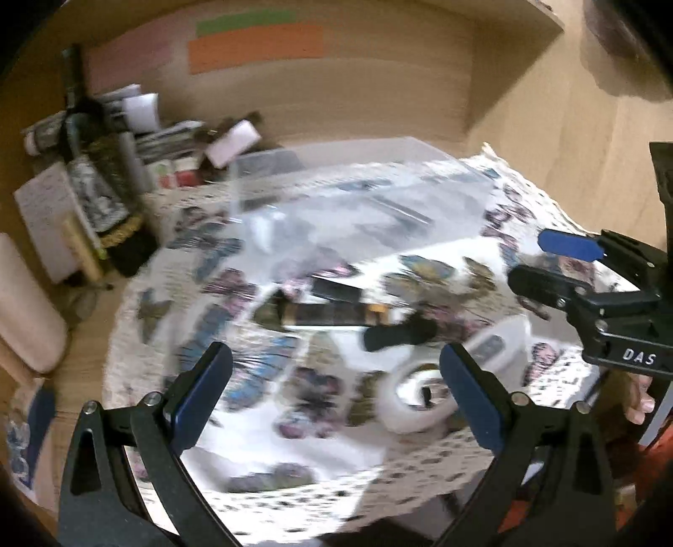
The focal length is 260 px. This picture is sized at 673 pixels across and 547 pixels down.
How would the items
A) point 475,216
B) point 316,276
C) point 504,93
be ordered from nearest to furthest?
point 316,276 → point 475,216 → point 504,93

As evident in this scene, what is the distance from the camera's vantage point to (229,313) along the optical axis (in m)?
0.199

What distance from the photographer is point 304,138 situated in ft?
1.283

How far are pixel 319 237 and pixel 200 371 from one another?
0.479 ft

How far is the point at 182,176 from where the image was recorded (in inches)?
10.57

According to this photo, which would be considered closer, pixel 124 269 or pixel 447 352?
pixel 447 352

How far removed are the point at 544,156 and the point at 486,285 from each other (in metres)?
0.295

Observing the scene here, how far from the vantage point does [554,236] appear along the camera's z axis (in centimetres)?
14.6

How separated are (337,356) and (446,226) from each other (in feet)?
0.568

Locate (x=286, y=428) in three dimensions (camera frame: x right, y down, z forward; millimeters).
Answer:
(-30, 96, 135)

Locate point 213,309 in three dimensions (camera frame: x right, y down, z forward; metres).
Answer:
(-0.104, 0.031, 0.201)

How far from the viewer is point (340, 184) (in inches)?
14.42

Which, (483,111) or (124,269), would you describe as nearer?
(124,269)

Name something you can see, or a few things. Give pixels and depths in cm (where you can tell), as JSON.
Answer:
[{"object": "dark wine bottle", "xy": [92, 177]}, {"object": "white tape roll", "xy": [414, 398], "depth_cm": 12.2}, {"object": "butterfly cloth", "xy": [176, 328], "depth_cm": 18.4}, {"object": "clear plastic box", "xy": [420, 147]}]

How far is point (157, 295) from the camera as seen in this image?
212mm

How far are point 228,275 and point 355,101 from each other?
351 mm

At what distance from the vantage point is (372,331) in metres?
0.175

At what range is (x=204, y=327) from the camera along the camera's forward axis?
0.613 ft
